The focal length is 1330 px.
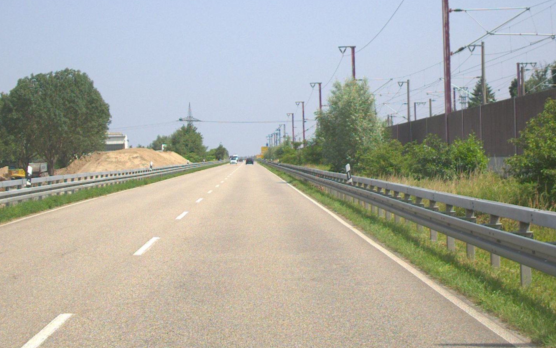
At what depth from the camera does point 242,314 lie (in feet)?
42.2

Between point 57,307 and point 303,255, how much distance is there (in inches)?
307

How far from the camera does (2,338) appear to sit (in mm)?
11197

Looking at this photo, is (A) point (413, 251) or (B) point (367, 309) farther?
(A) point (413, 251)

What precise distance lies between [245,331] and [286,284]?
4.15m

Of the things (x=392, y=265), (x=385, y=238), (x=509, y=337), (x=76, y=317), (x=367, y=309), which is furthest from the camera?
(x=385, y=238)

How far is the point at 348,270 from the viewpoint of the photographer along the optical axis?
17.9m

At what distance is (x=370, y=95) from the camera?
75.8 metres

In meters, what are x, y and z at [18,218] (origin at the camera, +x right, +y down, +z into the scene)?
(-6.24, 1.06, 31.97)

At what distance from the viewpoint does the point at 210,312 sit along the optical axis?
1316 cm

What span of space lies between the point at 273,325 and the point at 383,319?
1131 millimetres

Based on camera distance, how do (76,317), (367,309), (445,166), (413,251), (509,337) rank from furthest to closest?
(445,166) → (413,251) → (367,309) → (76,317) → (509,337)

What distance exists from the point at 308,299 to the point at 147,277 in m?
3.13

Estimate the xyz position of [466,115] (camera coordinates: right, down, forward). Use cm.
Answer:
(922, -282, 6514)

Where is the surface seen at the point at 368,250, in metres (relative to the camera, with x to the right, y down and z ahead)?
(1.47, 1.25, 21.78)

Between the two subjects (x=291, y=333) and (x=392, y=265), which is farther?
(x=392, y=265)

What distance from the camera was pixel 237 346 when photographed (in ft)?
35.2

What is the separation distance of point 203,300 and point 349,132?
62.5m

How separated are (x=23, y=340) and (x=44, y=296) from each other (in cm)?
344

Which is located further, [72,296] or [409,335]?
[72,296]

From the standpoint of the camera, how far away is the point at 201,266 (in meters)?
18.4

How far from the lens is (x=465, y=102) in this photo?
67535 mm

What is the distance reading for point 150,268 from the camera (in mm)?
18106
